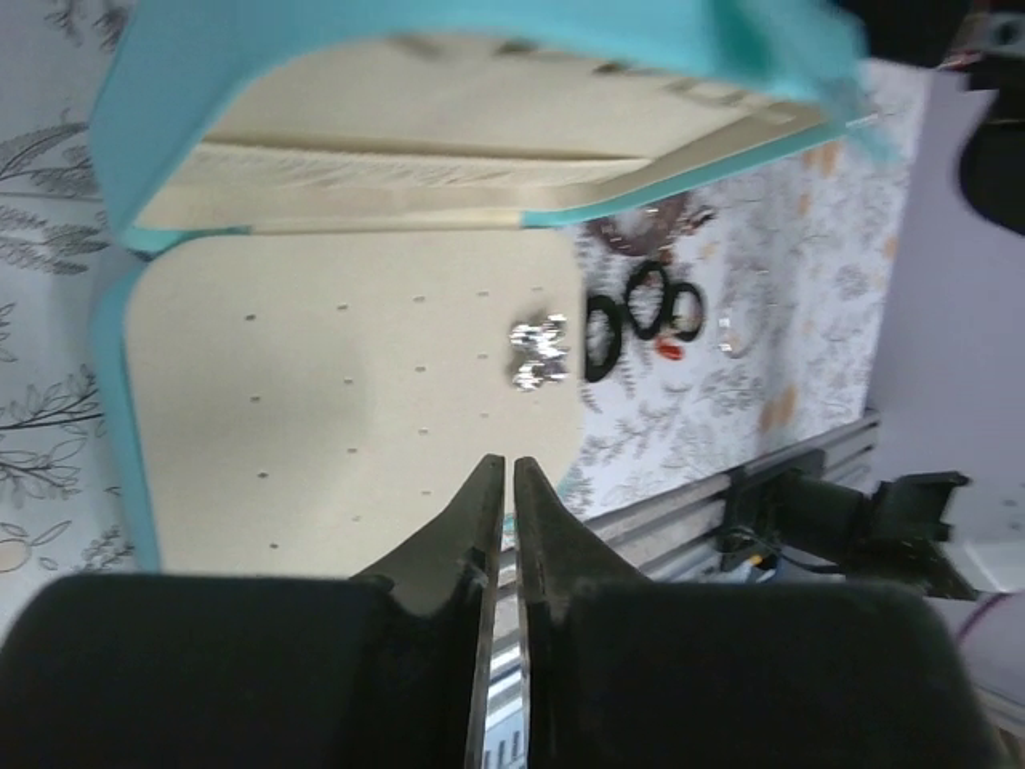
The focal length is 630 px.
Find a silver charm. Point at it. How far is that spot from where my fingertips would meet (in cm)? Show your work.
Where the fingertips would meet: pixel (499, 471), depth ≈ 14.9 cm
Silver charm: pixel (538, 343), depth ≈ 22.6 cm
Forward = object depth - fingertip depth = 22.6 - 14.9 = 7.7 cm
Right of the fingertips ≈ 1.2 cm
Down from the fingertips ≈ -3.7 cm
Distance = sqrt(forward^2 + right^2 + down^2) = sqrt(7.7^2 + 1.2^2 + (-3.7)^2) = 8.6 cm
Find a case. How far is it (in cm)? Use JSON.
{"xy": [322, 196], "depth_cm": 16.9}
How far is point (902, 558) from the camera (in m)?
0.439
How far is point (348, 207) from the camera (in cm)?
17.4
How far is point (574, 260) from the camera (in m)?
0.233
